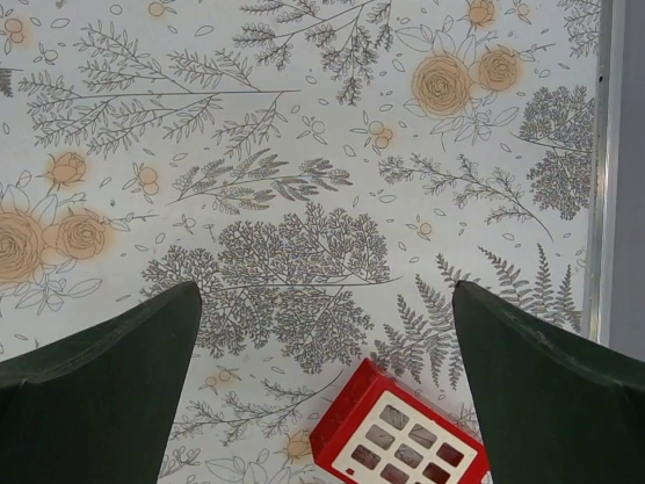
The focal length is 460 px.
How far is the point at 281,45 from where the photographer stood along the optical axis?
0.903ft

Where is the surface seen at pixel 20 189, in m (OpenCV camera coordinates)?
(-0.174, -0.030, 0.262)

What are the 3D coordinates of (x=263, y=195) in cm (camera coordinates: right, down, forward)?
(-3.6, -2.9, 28.1)

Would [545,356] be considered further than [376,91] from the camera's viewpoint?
No

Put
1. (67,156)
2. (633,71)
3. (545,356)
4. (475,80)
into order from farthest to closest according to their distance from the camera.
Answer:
1. (633,71)
2. (475,80)
3. (67,156)
4. (545,356)

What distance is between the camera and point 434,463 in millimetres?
273

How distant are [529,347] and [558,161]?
25.4 cm

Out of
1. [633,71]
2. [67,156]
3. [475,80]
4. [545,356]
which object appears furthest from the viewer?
[633,71]

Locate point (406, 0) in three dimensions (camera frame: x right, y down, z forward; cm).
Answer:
(5.3, -15.3, 28.3)

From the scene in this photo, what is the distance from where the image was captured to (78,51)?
0.853ft

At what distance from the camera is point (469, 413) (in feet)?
1.01

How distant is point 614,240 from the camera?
0.32 m

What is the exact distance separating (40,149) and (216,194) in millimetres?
102

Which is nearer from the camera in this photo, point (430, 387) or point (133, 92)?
point (133, 92)

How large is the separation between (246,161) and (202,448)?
18.1 cm

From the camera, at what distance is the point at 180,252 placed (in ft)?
0.91

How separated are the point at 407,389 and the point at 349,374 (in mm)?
38

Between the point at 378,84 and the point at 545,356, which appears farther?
the point at 378,84

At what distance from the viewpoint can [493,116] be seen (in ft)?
0.97

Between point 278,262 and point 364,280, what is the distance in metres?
0.06

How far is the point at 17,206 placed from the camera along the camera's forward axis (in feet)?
0.86

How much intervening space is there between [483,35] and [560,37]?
56 millimetres

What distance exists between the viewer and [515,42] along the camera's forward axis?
295 mm
